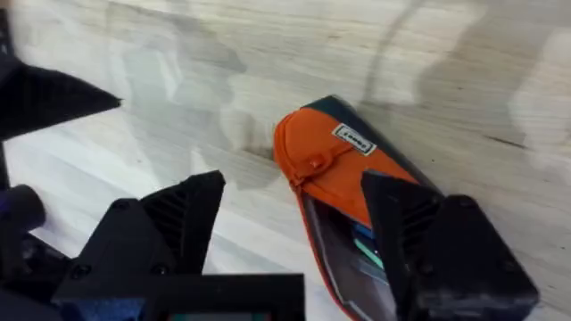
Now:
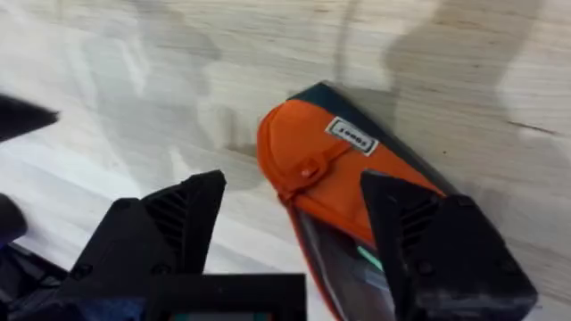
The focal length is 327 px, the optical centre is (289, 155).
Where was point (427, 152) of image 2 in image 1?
[418, 159]
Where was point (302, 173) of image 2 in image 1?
[311, 164]
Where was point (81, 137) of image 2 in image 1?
[111, 135]
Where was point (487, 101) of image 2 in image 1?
[468, 117]
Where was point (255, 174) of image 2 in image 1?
[266, 173]
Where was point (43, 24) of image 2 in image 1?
[91, 34]
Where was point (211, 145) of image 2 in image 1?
[229, 147]
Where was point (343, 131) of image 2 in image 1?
[346, 135]
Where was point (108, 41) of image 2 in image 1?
[148, 52]
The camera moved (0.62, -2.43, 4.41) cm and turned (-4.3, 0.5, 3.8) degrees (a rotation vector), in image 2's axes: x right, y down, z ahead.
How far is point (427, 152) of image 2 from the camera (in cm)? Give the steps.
Same point in image 1: (418, 159)
Lens distortion: small
Without the rotation = (418, 159) rotated by (4.3, -0.5, -3.8) degrees = (414, 126)
Parallax in y = 126 − 152 = -26 px
Pixels from centre = 126 − 155 = -29 px
Depth = (focal length × move down − pixels from centre × move ahead) / parallax = (327 × (-2.43) − (-29) × 4.41) / (-26) = (-794.61 − (-127.89)) / (-26) = -666.72 / (-26) = 25.6 cm
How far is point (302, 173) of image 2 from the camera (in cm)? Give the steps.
Same point in image 1: (311, 164)
Lens distortion: small
Without the rotation = (311, 164) rotated by (4.3, -0.5, -3.8) degrees = (308, 138)
Parallax in y = 138 − 173 = -35 px
Pixels from centre = 138 − 155 = -17 px
Depth = (focal length × move down − pixels from centre × move ahead) / parallax = (327 × (-2.43) − (-17) × 4.41) / (-35) = (-794.61 − (-74.97)) / (-35) = -719.64 / (-35) = 20.6 cm
